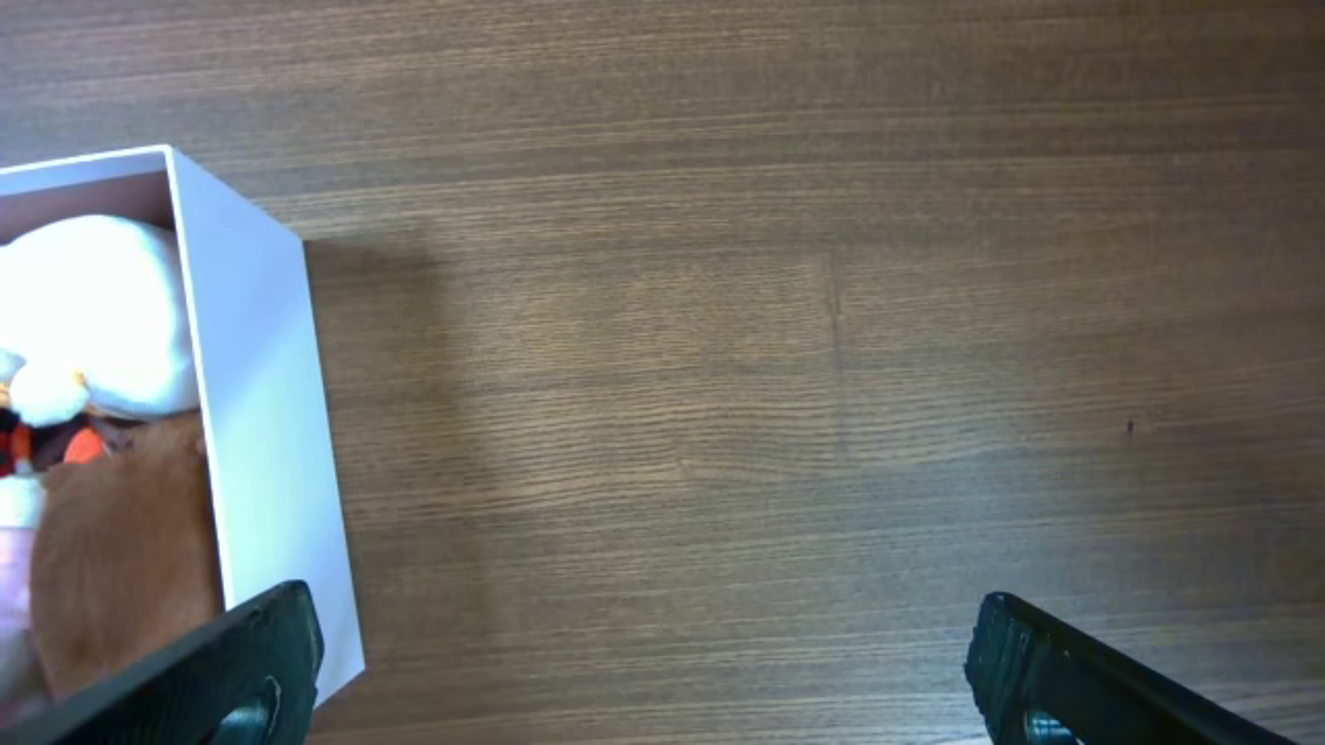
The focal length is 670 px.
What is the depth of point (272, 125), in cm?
30.8
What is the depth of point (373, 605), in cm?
28.0
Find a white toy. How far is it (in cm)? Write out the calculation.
Pixel: (94, 319)
Edges: (88, 216), (100, 410)
Apparent size = √((100 - 88)² + (410 - 216)²) = 194 px
Physical size ≈ 6.5 cm
Depth = focal length · physical size / apparent size = 670 · 6.5 / 194 = 22.4 cm
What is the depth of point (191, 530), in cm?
21.7
